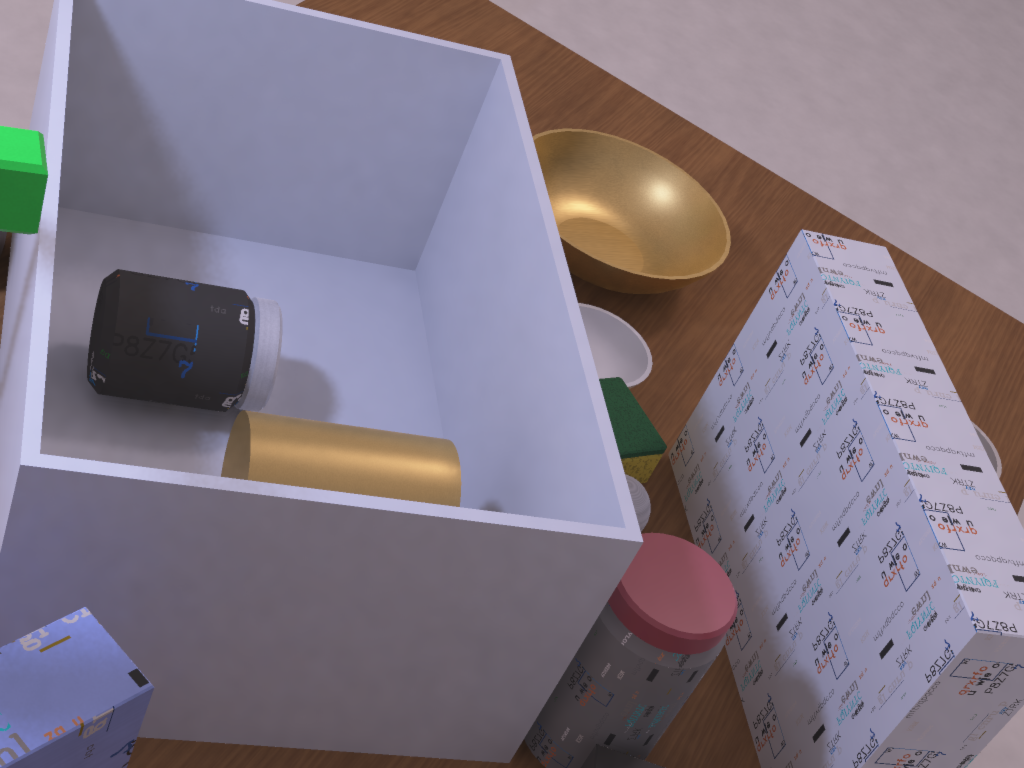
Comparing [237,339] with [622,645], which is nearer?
[622,645]

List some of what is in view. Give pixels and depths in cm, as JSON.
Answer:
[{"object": "jar", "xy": [183, 343], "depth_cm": 85.0}]

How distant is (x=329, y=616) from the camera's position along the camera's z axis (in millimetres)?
700

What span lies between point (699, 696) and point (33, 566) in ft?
1.27

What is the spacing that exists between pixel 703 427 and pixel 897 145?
2068 millimetres

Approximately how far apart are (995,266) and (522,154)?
6.522ft

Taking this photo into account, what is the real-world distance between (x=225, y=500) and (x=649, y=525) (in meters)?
0.38

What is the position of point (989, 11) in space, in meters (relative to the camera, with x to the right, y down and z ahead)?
(1.045, -0.815, 3.543)

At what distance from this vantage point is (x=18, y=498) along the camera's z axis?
62.0cm

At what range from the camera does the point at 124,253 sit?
0.97 metres

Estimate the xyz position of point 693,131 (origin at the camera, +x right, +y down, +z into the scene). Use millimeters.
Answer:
(150, -208, 1335)

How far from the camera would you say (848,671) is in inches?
31.27

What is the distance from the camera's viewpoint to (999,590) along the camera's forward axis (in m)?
0.73

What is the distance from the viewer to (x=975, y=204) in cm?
285.2

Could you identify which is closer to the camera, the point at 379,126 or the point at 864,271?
the point at 864,271

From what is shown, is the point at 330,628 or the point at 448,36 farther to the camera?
the point at 448,36

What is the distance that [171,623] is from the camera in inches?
27.04

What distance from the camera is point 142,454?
862 millimetres
